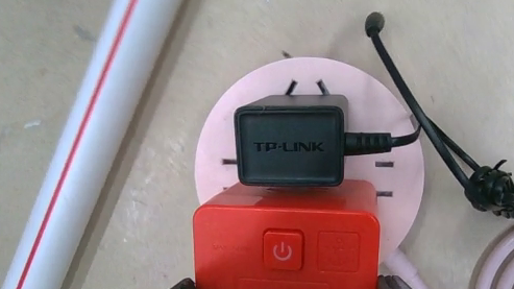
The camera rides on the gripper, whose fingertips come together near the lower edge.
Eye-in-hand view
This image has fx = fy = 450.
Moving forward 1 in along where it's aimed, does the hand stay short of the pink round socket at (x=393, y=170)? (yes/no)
Yes.

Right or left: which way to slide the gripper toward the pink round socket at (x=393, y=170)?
Confirmed: right.

